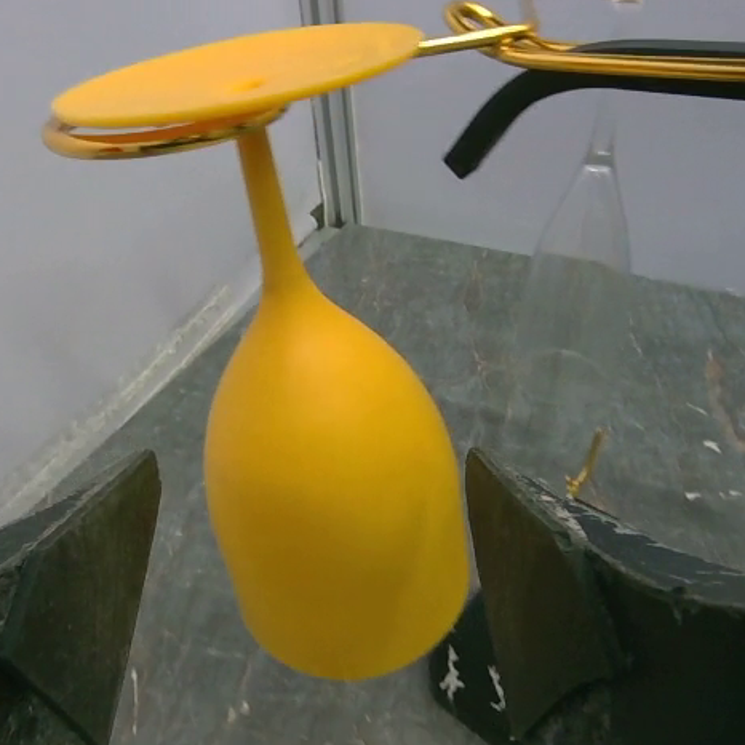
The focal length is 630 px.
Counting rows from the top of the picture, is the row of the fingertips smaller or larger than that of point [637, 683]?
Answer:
The row number is smaller for the fingertips.
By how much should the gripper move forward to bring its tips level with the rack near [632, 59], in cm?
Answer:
Looks like 7.4cm.
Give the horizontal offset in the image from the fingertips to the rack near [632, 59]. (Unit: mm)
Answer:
Around 79mm to the right.
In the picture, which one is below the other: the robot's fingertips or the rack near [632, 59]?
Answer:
The robot's fingertips appear below the rack near [632, 59] in the picture.
